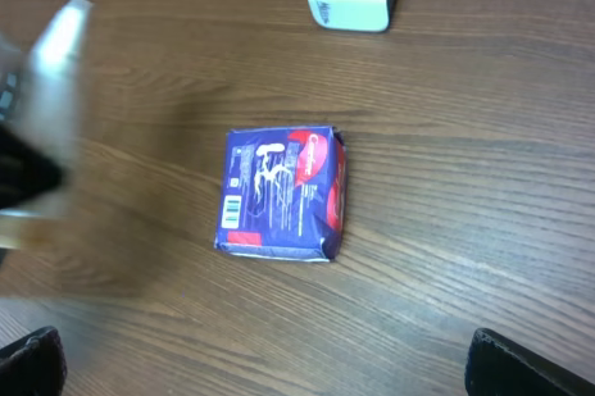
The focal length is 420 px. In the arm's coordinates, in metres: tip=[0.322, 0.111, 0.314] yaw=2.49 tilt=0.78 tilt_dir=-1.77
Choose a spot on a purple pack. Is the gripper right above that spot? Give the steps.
Purple pack: at (285, 162)
Spot straight below the gripper: (403, 318)
Error right in the picture ≈ -0.093 m
Error up in the picture ≈ 0.147 m
Picture right, in the arm's axes = (cos(yaw), sin(yaw)) = (cos(2.49), sin(2.49)) = (-0.795, 0.606)
Picture up, in the arm's axes = (-sin(yaw), cos(yaw)) = (-0.606, -0.795)
Move = error right × picture right + error up × picture up = -0.093 × (-0.795, 0.606) + 0.147 × (-0.606, -0.795) = (-0.015, -0.173) m
Goal = tip + move = (0.322, 0.111) + (-0.015, -0.173) = (0.307, -0.062) m
Length of the move = √((-0.015)² + (-0.173)²) = 0.174 m
Lined up (within 0.02 m)? 0.174 ≥ 0.02, so no
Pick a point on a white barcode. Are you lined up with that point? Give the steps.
White barcode: at (231, 214)
Spot straight below the gripper: (403, 318)
Error right in the picture ≈ -0.155 m
Error up in the picture ≈ 0.101 m
Picture right, in the arm's axes = (cos(yaw), sin(yaw)) = (cos(2.49), sin(2.49)) = (-0.795, 0.606)
Picture up, in the arm's axes = (-sin(yaw), cos(yaw)) = (-0.606, -0.795)
Move = error right × picture right + error up × picture up = -0.155 × (-0.795, 0.606) + 0.101 × (-0.606, -0.795) = (0.062, -0.174) m
Goal = tip + move = (0.322, 0.111) + (0.062, -0.174) = (0.384, -0.063) m
Length of the move = √(0.062² + (-0.174)²) = 0.185 m
Lined up (within 0.02 m)? 0.185 ≥ 0.02, so no
